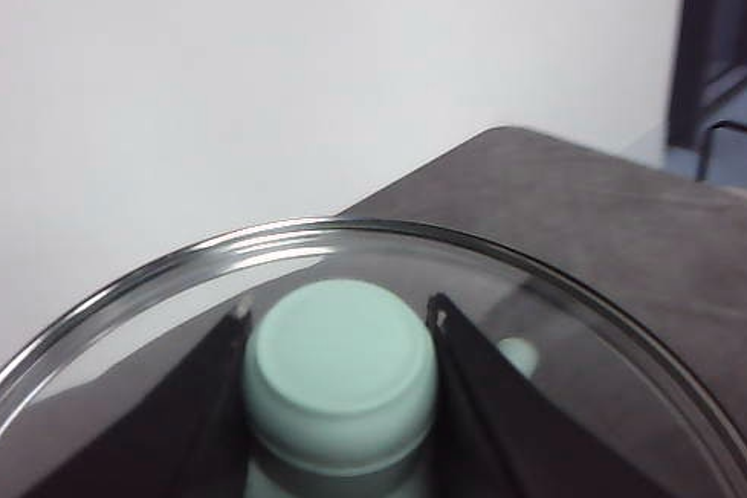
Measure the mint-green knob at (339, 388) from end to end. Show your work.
Actual size: about 2.9 cm
Endpoints: (339, 280), (339, 474)
Apparent size = 474 - 280 = 194 px
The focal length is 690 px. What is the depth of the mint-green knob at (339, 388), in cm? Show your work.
Depth = focal length * actual size / apparent size = 690 * 2.9 / 194 = 10.3 cm
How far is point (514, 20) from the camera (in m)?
1.056
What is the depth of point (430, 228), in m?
0.176
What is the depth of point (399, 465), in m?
0.099
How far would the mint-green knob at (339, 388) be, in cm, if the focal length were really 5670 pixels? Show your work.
Depth = focal length * actual size / apparent size = 5670 * 2.9 / 194 = 84.8 cm
